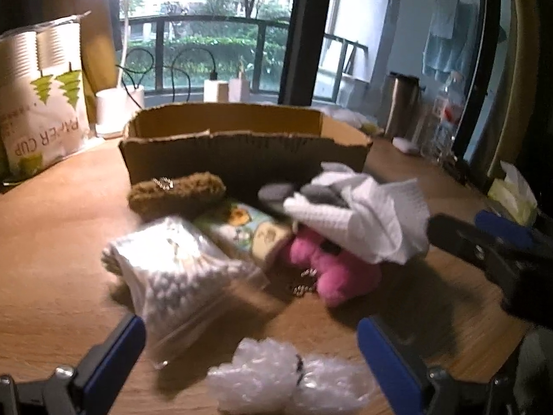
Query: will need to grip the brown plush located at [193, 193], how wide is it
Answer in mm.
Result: 29 mm
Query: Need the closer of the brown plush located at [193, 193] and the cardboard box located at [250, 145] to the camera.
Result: The brown plush
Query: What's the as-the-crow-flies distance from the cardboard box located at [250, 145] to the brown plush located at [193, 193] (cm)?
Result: 7.1 cm
